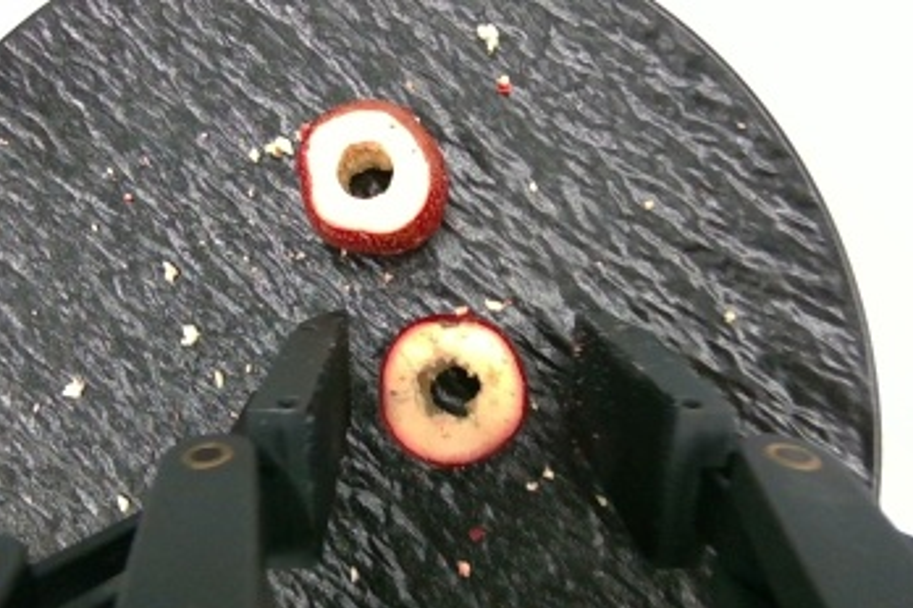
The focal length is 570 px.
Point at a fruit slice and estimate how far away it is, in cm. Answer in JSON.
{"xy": [371, 169], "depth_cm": 11.5}
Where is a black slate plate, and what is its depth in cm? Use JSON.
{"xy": [124, 98], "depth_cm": 12.6}
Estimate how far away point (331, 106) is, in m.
0.125
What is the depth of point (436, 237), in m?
0.123
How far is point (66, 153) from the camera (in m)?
0.127
